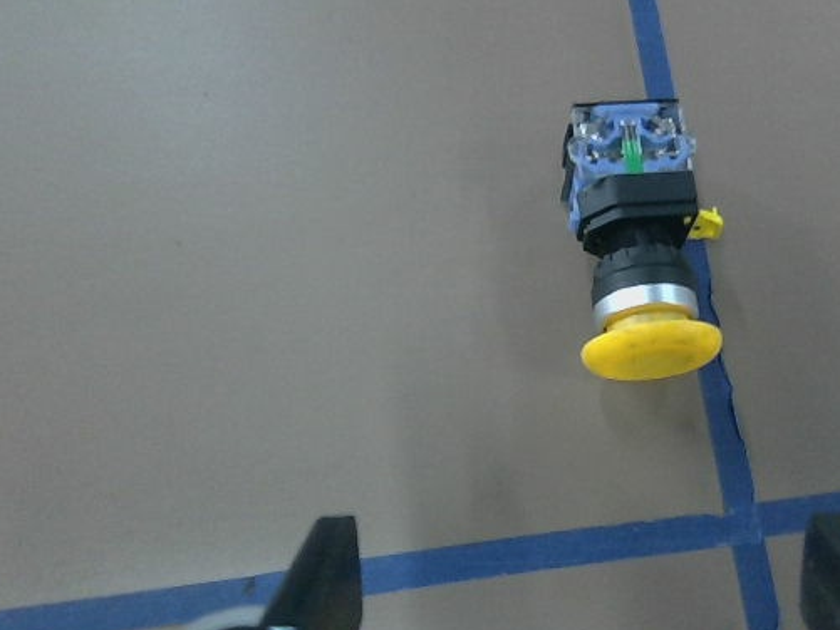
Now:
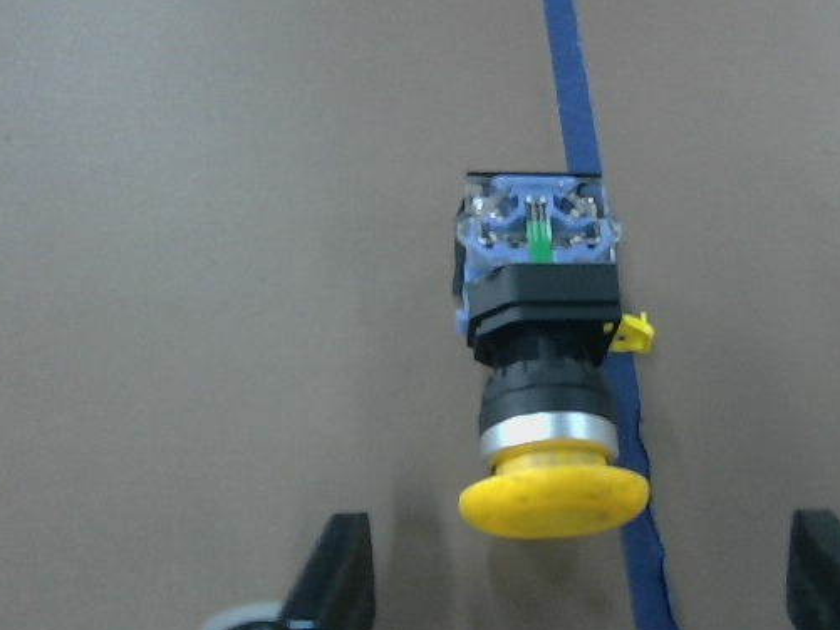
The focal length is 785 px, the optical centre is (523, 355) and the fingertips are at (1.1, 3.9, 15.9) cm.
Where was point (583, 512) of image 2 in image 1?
[675, 356]
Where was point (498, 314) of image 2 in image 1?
[604, 214]
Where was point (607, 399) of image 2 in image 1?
[688, 273]
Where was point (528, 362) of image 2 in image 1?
[629, 249]
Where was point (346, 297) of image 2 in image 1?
[480, 207]
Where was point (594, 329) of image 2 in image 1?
[676, 221]
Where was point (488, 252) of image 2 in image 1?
[594, 166]
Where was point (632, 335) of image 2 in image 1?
[706, 225]
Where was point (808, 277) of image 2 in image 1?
out of view
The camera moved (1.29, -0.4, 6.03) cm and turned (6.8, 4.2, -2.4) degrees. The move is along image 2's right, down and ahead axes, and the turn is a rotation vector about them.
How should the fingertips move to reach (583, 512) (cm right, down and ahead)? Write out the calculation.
In image 1: (675, 356)
Lens distortion: small
Corrected for the turn = (675, 356) rotated by (-6.8, -4.2, 2.4) degrees = (615, 454)
Shift in y = 454 - 512 = -58 px
Pixels from centre = 454 - 355 = 99 px
Depth = (focal length * move down - pixels from centre * move ahead) / shift = (785 * (-0.4) - 99 * 6.03) / (-58) = (-314 - 596.97) / (-58) = -910.97 / (-58) = 15.7 cm
Right of the camera = (x - centre x) * depth / focal length = (583 - 523) * 15.7 / 785 = 1.2 cm
Down from the camera = (y - centre y) * depth / focal length = (512 - 355) * 15.7 / 785 = 3.1 cm
Offset = (right, down, depth) - fingertips = (1.2, 3.1, 15.7) - (1.1, 3.9, 15.9) = (0.1, -0.8, -0.2) cm
Would the fingertips close on that exact spot? yes
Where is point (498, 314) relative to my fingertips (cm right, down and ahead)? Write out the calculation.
In image 1: (604, 214)
Lens distortion: small
Corrected for the turn = (604, 214) rotated by (-6.8, -4.2, 2.4) degrees = (549, 311)
Shift in x = 549 - 498 = 51 px
Pixels from centre = 549 - 523 = 26 px
Depth = (focal length * move right - pixels from centre * move ahead) / shift = (785 * 1.29 - 26 * 6.03) / 51 = (1012.65 - 156.78) / 51 = 855.87 / 51 = 16.8 cm
Right of the camera = (x - centre x) * depth / focal length = (498 - 523) * 16.8 / 785 = -0.5 cm
Down from the camera = (y - centre y) * depth / focal length = (314 - 355) * 16.8 / 785 = -0.9 cm
Offset = (right, down, depth) - fingertips = (-0.5, -0.9, 16.8) - (1.1, 3.9, 15.9) = (-1.6, -4.8, 0.9) cm
Would the fingertips close on that exact spot? no
